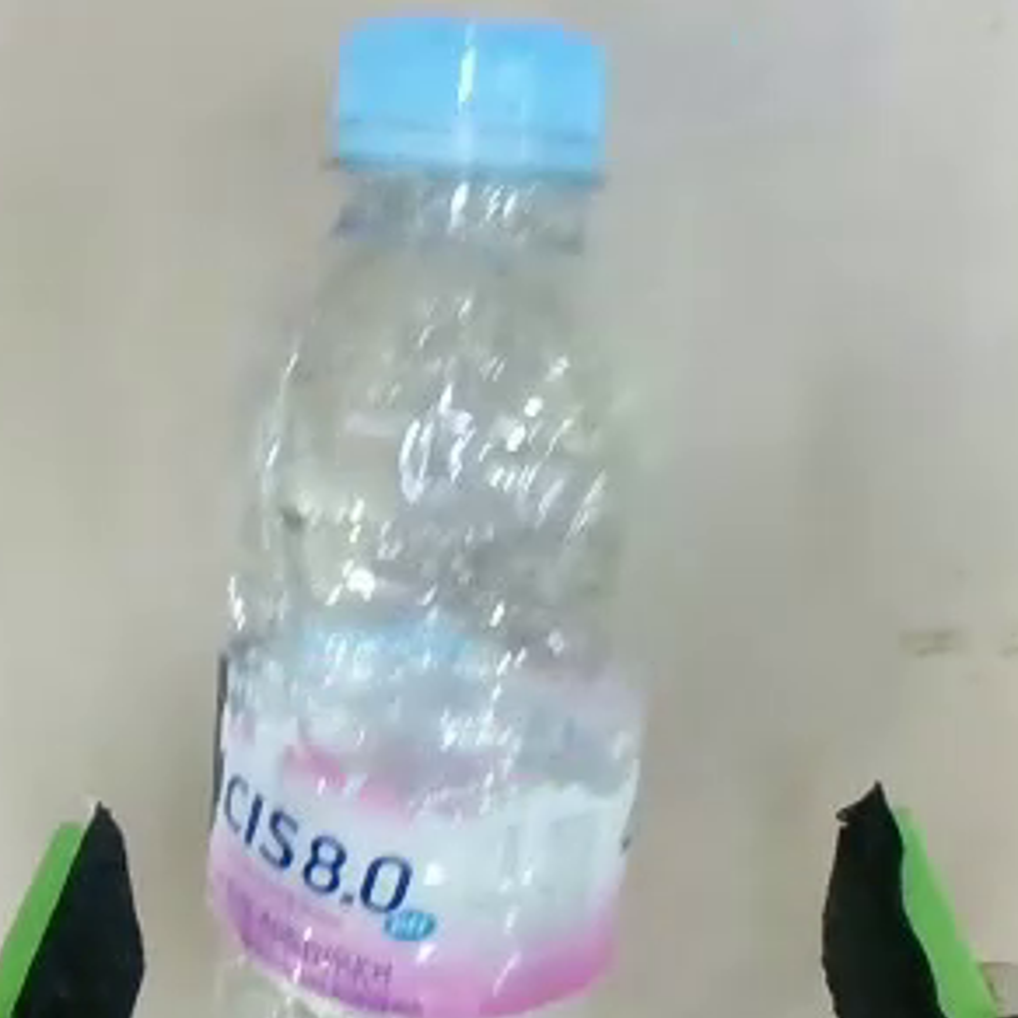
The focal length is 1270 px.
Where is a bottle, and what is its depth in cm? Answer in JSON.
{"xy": [432, 729], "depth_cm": 13.6}
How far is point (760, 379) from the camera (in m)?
0.17
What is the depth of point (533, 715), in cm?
14.1
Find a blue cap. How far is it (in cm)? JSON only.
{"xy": [439, 92], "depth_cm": 12.9}
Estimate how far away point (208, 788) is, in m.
0.20
